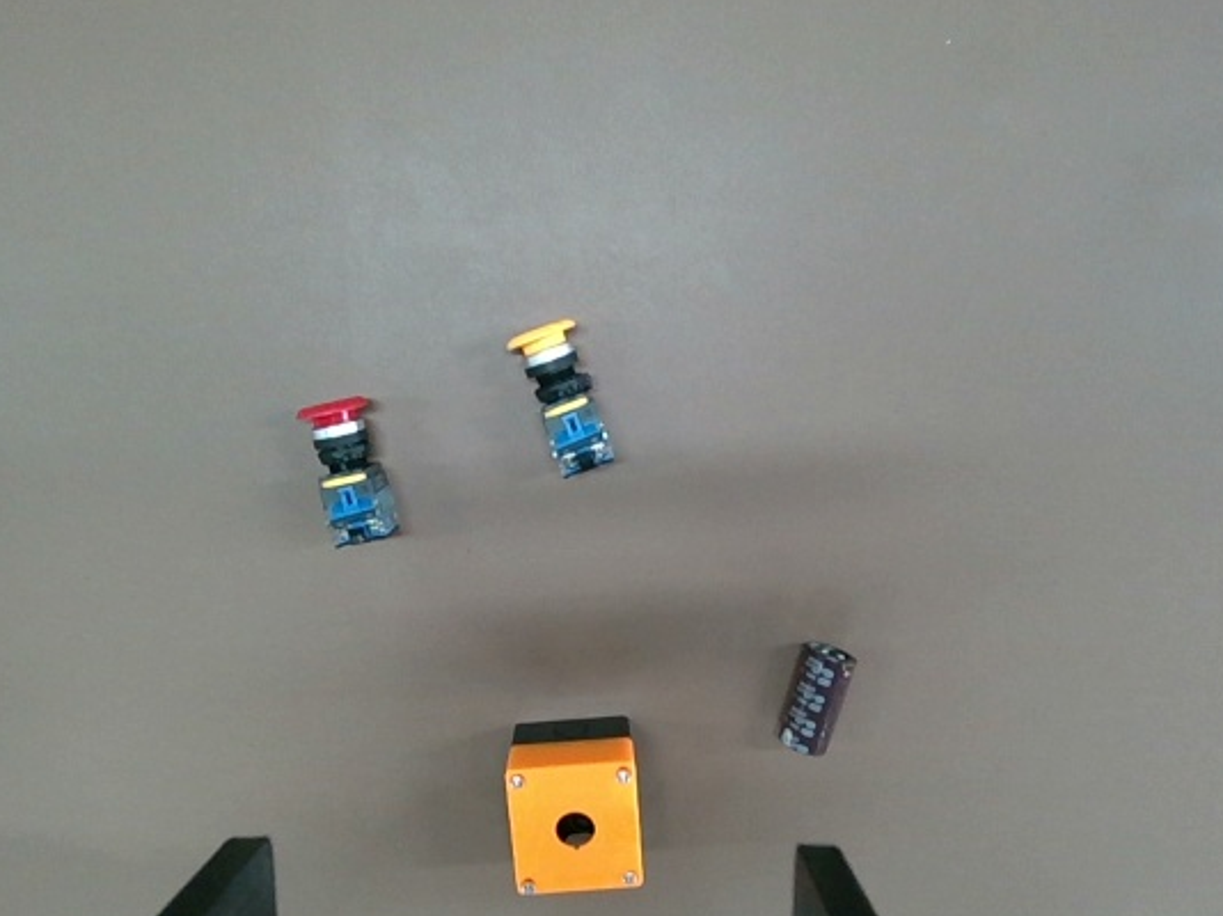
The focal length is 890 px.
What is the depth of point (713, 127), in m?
0.469
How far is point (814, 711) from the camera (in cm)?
51.8
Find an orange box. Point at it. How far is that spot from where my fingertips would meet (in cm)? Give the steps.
Where the fingertips would meet: at (542, 866), depth ≈ 16.4 cm
Orange box: at (573, 768), depth ≈ 48.8 cm
Forward = object depth − fingertip depth = 48.8 − 16.4 = 32.4 cm
Right of the fingertips ≈ -0.4 cm
Down from the fingertips ≈ 6.4 cm
Total distance = √(forward² + right² + down²) = √(32.4² + (-0.4)² + 6.4²) = 33.0 cm
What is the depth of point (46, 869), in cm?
55.9
